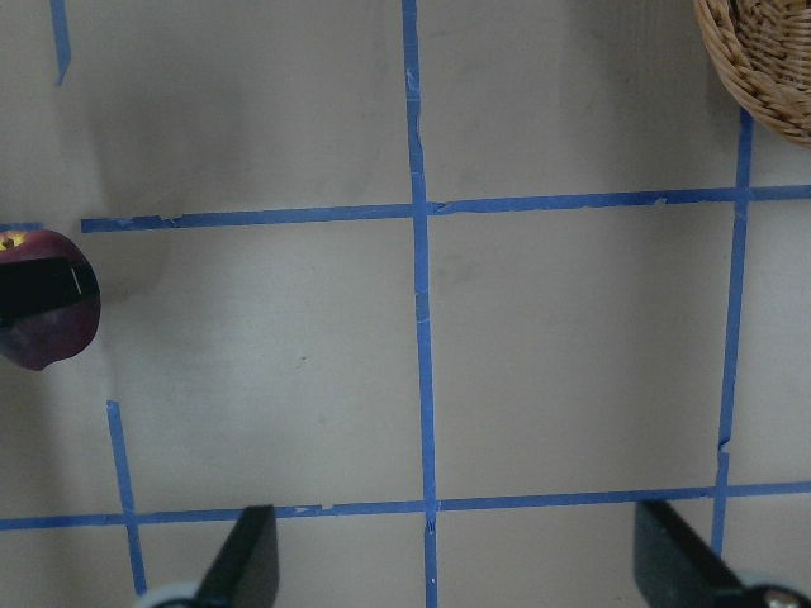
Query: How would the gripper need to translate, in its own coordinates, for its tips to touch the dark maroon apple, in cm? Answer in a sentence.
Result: To touch the dark maroon apple, the robot must shift its gripper 20.0 centimeters left, 4.1 centimeters up and 15.5 centimeters forward.
